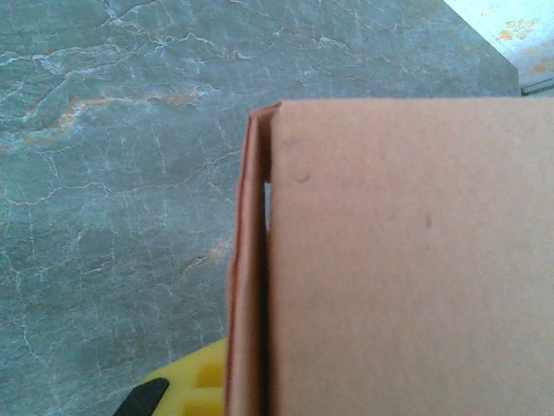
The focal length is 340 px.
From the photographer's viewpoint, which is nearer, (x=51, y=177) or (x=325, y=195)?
(x=325, y=195)

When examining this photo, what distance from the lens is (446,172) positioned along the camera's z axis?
6.2 centimetres

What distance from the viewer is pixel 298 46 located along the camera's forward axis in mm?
282

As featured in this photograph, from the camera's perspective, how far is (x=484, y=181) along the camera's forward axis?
0.199 ft

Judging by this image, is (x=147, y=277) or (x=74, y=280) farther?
(x=147, y=277)

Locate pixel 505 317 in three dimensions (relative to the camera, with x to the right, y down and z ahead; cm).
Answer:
(3.7, 1.7, 5.3)

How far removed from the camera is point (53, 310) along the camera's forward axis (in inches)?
6.59

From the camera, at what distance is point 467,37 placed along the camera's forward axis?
48.2 centimetres

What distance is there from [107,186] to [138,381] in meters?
0.109

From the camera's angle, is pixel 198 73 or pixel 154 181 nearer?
pixel 154 181

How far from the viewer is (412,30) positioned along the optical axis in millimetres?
393

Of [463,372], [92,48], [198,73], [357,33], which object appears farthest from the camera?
[357,33]

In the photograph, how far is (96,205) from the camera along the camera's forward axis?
183mm

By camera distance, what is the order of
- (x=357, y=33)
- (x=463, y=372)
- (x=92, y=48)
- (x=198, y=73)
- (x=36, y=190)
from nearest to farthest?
(x=463, y=372), (x=36, y=190), (x=92, y=48), (x=198, y=73), (x=357, y=33)

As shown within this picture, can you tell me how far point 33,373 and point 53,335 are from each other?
0.69 inches

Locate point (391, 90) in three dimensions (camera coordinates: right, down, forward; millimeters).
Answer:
(125, -124, 356)

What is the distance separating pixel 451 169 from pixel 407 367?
35 mm

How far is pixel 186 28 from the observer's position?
22.3cm

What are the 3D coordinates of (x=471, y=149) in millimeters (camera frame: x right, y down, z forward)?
(37, -11, 63)

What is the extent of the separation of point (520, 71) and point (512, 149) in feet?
2.343

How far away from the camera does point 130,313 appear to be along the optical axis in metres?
0.188

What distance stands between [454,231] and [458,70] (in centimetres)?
49.0
